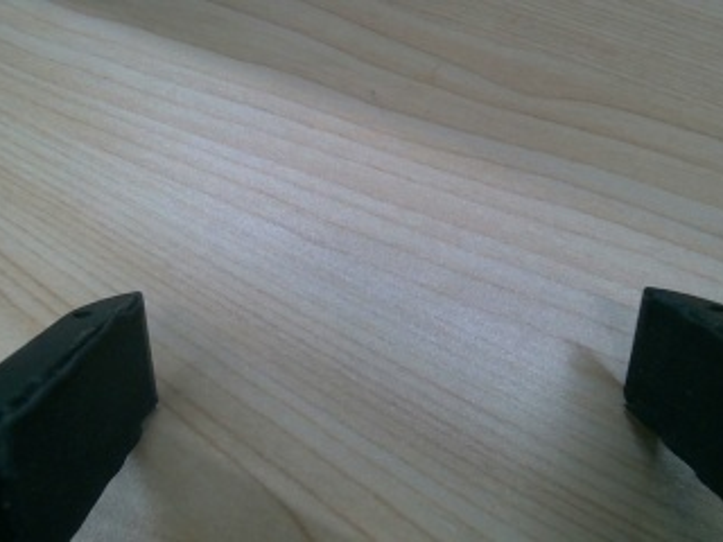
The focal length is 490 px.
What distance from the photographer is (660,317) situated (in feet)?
0.251

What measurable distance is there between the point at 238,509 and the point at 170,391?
0.026 metres

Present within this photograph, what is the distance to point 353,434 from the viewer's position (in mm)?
93

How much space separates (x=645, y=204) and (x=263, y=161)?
9.3 cm

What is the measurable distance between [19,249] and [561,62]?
0.149 meters

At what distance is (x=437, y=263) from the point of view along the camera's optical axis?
0.111 m

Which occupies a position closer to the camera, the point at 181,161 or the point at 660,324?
the point at 660,324

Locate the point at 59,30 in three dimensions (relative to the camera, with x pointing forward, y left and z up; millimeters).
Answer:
(142, 90, 72)

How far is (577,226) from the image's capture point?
116 millimetres

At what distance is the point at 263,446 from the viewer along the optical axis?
0.092 meters

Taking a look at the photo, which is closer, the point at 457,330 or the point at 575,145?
the point at 457,330

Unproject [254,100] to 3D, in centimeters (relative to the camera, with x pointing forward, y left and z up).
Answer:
(13.2, 2.9, 4.6)

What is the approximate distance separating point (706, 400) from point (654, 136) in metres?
0.084

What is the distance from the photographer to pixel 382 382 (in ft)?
0.322

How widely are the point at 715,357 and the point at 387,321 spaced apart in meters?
0.056

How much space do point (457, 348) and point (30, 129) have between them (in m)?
0.121

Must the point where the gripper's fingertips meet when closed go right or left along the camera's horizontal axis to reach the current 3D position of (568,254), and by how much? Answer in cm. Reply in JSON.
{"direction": "right", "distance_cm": 4.1}

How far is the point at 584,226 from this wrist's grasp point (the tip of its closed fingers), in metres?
0.049

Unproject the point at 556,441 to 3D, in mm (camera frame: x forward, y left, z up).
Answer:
(94, -37, -32)

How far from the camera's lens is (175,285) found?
4.19 inches

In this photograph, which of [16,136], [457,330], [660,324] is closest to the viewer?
[660,324]

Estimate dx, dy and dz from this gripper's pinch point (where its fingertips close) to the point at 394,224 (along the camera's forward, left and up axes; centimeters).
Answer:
(0.2, -0.2, 1.7)

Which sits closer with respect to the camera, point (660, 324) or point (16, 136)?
point (660, 324)

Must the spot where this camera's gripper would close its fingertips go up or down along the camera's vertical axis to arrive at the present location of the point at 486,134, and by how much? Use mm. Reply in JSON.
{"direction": "up", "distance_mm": 42}

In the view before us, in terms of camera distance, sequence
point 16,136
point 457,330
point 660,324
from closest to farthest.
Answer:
point 660,324 < point 457,330 < point 16,136

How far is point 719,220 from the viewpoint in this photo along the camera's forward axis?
11.8cm

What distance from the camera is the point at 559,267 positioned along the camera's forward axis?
0.364ft
